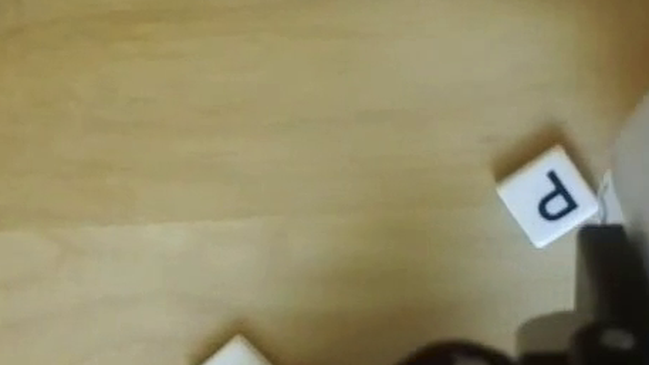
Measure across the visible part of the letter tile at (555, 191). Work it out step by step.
Physical size ≈ 2.0 cm
Endpoints: (513, 219), (583, 174)
Size in the image = √((583 - 513)² + (219 - 174)²) = 83 px
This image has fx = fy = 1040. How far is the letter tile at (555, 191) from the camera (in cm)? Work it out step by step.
Depth = focal length × physical size / size in the image = 1040 × 2.0 / 83 = 25.1 cm
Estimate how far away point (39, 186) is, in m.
0.249
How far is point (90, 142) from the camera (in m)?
0.246
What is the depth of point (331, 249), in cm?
25.3
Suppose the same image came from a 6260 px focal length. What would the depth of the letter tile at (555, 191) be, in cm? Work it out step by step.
Depth = focal length × physical size / size in the image = 6260 × 2.0 / 83 = 150.8 cm
